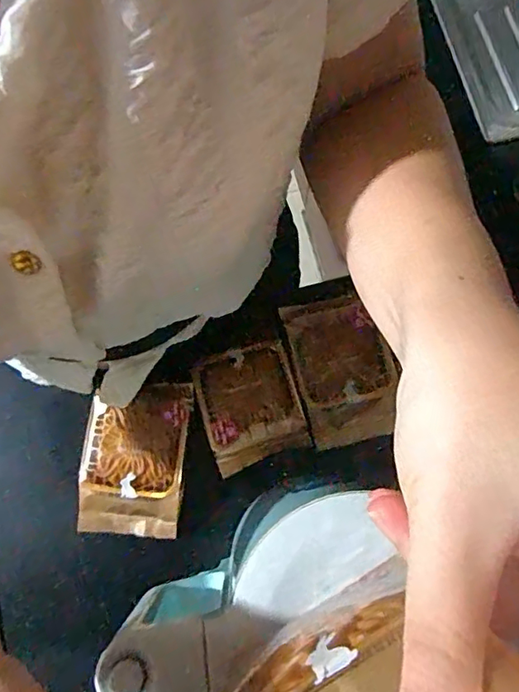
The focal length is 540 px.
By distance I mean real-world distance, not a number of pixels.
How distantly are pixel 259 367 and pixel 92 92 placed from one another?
33.2 cm

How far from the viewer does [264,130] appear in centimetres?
22.9

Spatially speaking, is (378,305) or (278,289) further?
(278,289)

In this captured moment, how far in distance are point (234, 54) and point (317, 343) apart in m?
0.327

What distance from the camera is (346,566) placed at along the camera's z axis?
247mm

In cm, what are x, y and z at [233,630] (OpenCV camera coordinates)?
(-1.2, 12.8, 24.2)

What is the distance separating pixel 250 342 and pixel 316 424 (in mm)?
99

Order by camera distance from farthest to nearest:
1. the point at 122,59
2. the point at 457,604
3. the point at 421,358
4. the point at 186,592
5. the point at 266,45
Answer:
the point at 186,592, the point at 266,45, the point at 122,59, the point at 421,358, the point at 457,604

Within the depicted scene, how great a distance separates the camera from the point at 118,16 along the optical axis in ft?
0.571

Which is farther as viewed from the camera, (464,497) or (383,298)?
(383,298)

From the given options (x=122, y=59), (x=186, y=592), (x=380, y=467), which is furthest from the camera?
(x=380, y=467)

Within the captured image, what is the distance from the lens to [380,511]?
159 mm

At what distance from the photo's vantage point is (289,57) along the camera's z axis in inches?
8.32

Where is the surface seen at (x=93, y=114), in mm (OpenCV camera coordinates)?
(-62, -87, 201)

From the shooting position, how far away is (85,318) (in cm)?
26.7

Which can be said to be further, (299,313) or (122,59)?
(299,313)

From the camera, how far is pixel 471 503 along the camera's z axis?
0.434 ft

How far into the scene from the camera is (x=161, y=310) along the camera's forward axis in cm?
31.0

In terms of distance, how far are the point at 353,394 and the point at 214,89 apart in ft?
1.102

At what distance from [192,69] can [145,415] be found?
34.3cm

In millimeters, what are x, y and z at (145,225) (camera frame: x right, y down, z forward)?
(-50, -53, 235)

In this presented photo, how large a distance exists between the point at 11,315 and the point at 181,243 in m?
0.083

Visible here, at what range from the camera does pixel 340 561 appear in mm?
248
